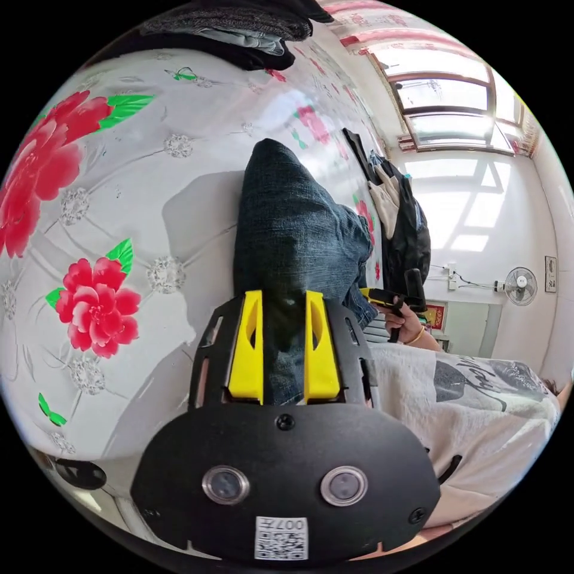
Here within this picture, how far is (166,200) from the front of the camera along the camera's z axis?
11.7 centimetres

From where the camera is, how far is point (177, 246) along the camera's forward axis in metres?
0.129

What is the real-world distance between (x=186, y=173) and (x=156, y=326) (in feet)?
0.495

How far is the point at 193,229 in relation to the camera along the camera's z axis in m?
0.140

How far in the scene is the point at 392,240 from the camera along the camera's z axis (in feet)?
2.702

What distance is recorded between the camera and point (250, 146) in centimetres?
17.8

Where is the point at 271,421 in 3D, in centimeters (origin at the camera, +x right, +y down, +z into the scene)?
(-0.6, 4.3, 4.6)

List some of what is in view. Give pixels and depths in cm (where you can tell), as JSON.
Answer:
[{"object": "bed", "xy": [149, 238], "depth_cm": 11.0}, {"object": "jeans", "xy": [292, 238]}]

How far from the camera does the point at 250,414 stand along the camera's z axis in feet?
0.156

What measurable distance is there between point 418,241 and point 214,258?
42.75 inches

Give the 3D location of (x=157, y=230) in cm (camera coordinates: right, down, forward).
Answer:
(-11.5, -5.4, 11.5)

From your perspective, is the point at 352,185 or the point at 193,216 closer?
the point at 193,216

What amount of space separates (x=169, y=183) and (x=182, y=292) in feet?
0.349

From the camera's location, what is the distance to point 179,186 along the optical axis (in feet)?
0.406

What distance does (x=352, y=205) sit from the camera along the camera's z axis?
0.472m

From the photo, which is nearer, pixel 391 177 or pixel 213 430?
pixel 213 430

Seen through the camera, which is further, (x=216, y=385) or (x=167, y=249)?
(x=167, y=249)

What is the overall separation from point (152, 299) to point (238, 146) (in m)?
0.208
